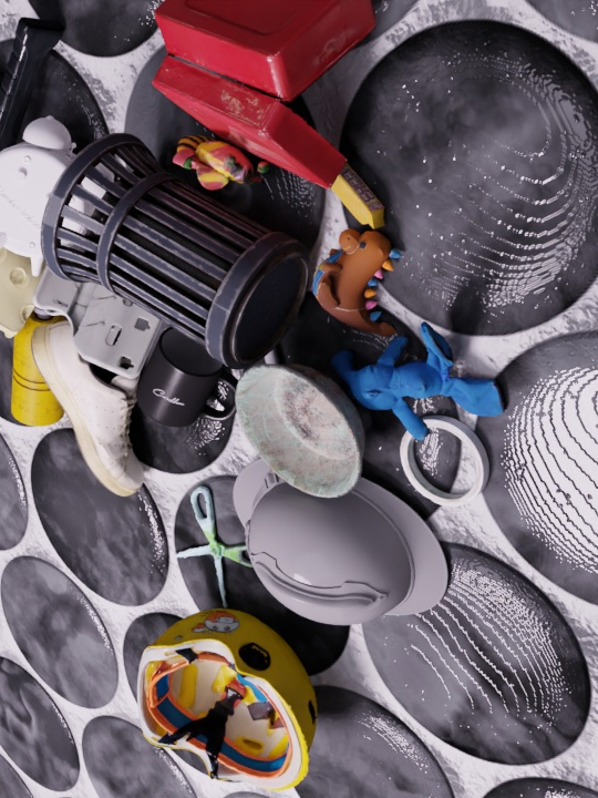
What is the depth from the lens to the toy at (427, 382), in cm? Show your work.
Edge pixels: (332, 359), (501, 411)
Real span across the line of sight ~ 16.7 cm
Span in pixels = sqrt((501 - 332)**2 + (411 - 359)**2) = 177 px
Focal length ~ 1020 px
Distance from the camera = focal length * real span / span in pixels = 1020 * 16.7 / 177 = 96.2 cm
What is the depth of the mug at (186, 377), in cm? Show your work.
Edge pixels: (199, 343), (156, 422)
Real span across the line of sight ~ 10.2 cm
Span in pixels = sqrt((199 - 156)**2 + (422 - 343)**2) = 90 px
Distance from the camera = focal length * real span / span in pixels = 1020 * 10.2 / 90 = 115.6 cm
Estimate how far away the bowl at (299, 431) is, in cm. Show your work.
Edge pixels: (308, 368), (308, 494)
Real span across the line of sight ~ 12.7 cm
Span in pixels = 494 - 368 = 126 px
Distance from the camera = focal length * real span / span in pixels = 1020 * 12.7 / 126 = 102.8 cm
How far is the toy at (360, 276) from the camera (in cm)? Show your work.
Edge pixels: (368, 229), (368, 333)
Real span across the line of sight ~ 9.8 cm
Span in pixels = 333 - 229 = 104 px
Distance from the camera = focal length * real span / span in pixels = 1020 * 9.8 / 104 = 96.1 cm
